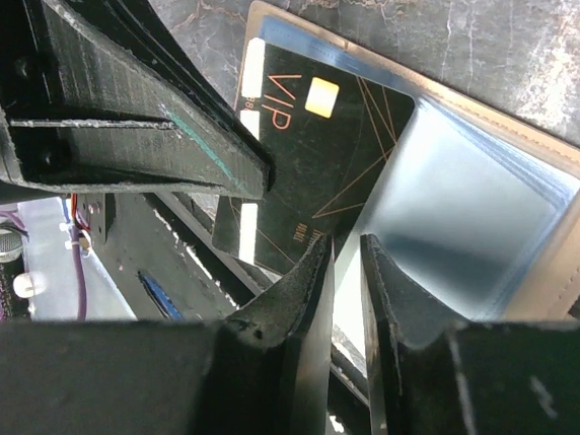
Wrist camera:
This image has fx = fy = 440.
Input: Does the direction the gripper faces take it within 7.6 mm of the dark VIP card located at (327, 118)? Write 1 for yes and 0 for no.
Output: 0
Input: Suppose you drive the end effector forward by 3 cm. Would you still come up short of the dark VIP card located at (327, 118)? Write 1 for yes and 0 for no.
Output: 1
